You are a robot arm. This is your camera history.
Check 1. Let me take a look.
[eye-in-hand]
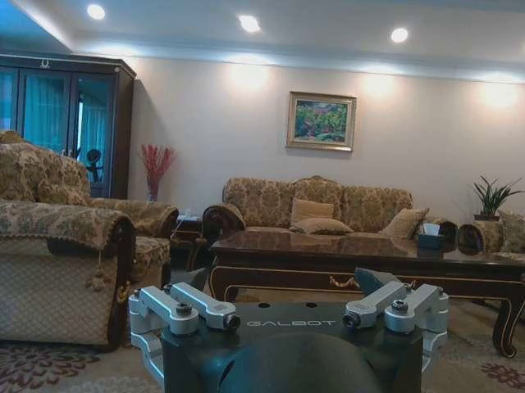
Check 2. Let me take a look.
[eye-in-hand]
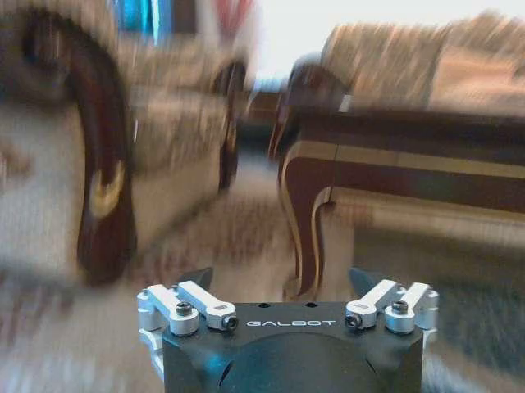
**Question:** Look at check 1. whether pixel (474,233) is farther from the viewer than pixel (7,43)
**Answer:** no

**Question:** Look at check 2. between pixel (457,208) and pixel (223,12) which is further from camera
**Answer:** pixel (223,12)

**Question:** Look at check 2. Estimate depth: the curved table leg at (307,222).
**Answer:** 2.2 ft

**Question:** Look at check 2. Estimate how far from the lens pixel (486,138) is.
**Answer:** 1.6 ft

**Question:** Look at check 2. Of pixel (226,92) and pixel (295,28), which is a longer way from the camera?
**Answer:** pixel (295,28)

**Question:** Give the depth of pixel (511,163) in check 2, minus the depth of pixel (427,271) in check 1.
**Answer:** -3.9 ft

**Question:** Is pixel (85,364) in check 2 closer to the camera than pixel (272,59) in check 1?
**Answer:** yes

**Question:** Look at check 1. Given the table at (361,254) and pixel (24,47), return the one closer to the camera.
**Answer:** the table at (361,254)

